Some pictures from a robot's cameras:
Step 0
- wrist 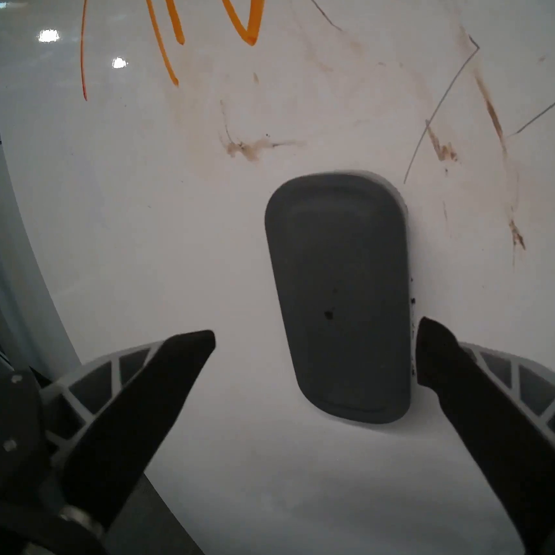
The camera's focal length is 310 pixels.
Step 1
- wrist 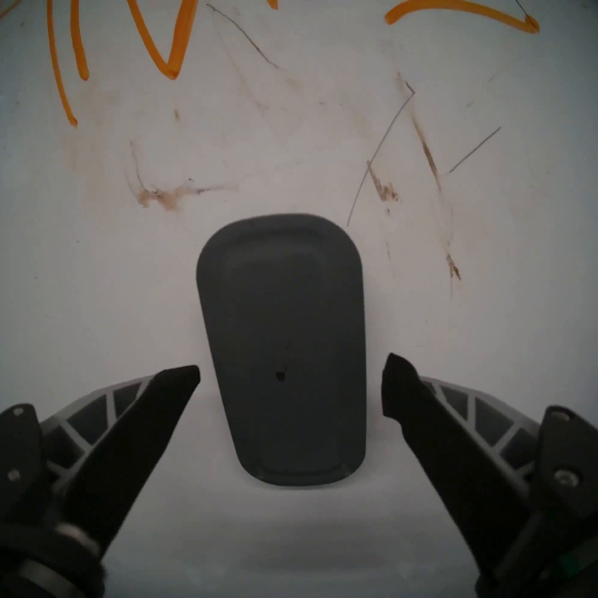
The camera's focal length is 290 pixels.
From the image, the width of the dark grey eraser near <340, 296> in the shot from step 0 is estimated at 5.8 centimeters.
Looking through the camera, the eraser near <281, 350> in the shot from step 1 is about 10.8 centimeters away.
